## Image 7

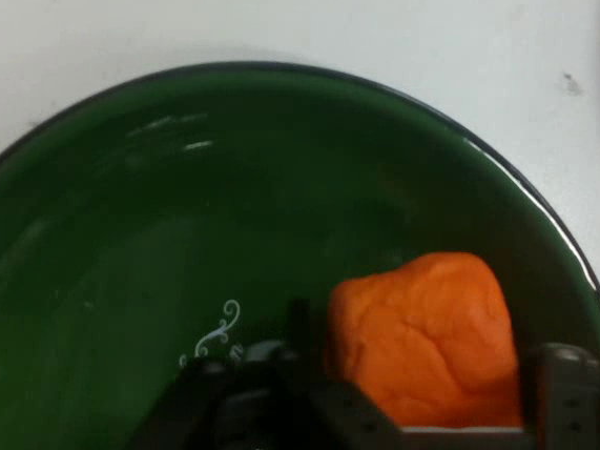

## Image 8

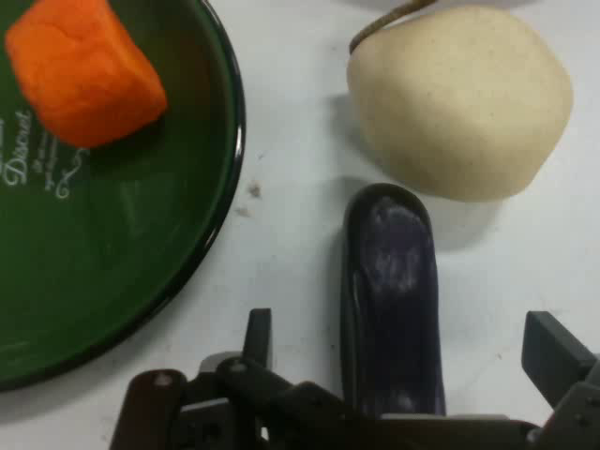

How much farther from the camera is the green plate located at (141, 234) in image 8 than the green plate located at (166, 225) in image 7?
1.8 in
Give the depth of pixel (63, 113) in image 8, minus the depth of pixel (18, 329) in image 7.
1.2 in
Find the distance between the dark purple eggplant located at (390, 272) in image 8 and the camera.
8.4 in
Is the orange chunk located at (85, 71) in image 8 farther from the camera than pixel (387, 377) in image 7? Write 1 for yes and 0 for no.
1
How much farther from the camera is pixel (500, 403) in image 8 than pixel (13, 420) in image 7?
1.4 in
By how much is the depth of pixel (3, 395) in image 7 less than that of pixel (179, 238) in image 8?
2.0 in
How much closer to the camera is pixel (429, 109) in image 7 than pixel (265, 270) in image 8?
1.7 in
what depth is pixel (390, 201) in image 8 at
8.8 in
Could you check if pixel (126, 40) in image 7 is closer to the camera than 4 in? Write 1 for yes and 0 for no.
0
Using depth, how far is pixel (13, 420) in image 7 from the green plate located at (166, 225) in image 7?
3.0 in
